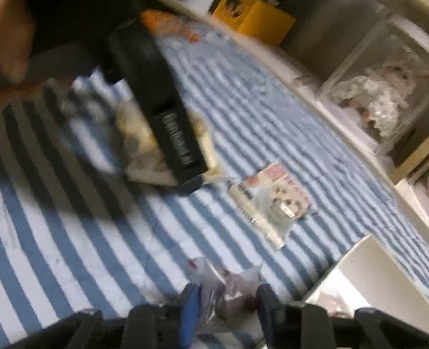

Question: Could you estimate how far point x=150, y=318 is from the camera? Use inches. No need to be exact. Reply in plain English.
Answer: Around 3 in.

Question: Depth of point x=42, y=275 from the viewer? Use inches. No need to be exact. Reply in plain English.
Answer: Close to 6 in.

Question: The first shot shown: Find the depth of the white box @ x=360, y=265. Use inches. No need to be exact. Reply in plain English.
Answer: It's 10 in away.

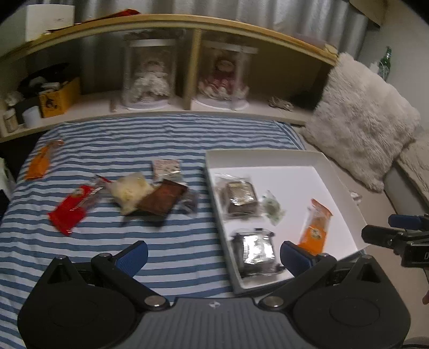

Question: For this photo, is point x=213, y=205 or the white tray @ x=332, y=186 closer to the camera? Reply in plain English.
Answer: I'd say point x=213, y=205.

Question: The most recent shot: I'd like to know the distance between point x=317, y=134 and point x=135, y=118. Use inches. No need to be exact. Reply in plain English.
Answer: Close to 22 in.

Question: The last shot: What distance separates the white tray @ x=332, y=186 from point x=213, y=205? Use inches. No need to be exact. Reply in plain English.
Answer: I'd say 13 in.

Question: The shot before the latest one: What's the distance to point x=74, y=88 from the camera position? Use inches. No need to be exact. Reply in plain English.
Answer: It's about 10 in away.

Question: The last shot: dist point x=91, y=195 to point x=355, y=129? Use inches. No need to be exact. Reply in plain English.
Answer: It comes to 28 in.

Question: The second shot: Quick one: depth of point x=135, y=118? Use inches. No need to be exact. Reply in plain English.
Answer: Around 20 in.

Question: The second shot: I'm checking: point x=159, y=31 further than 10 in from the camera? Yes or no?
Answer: yes

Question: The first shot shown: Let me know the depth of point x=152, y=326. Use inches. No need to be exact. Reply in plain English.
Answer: 3 in.

